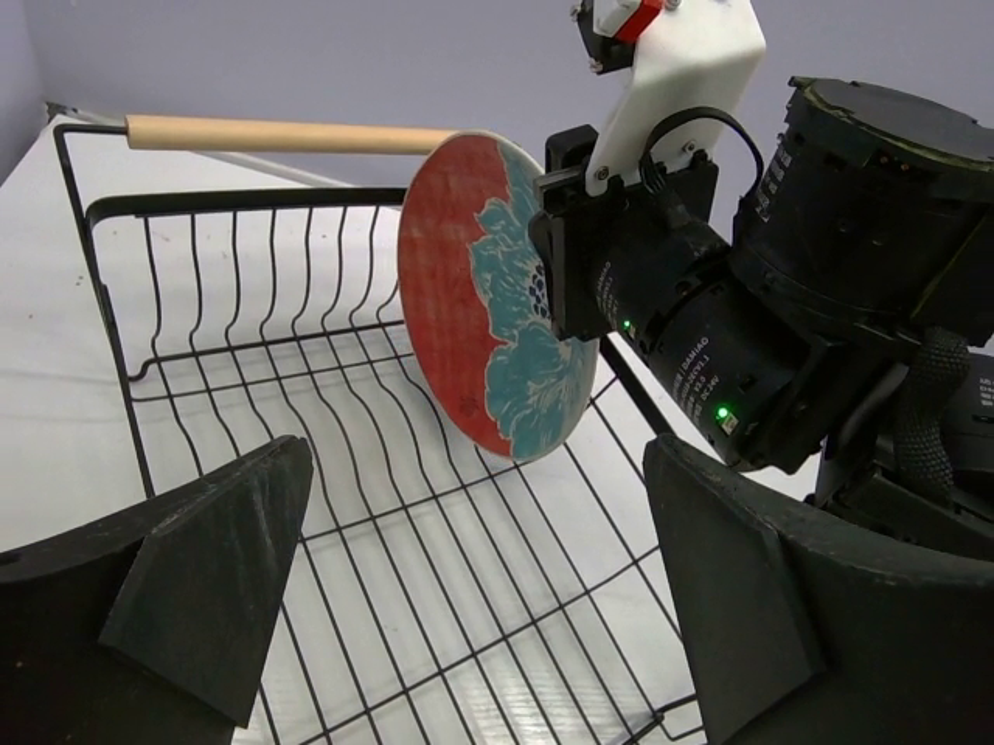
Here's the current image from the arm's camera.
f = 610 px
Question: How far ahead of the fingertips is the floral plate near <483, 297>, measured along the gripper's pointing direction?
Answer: Approx. 21.0cm

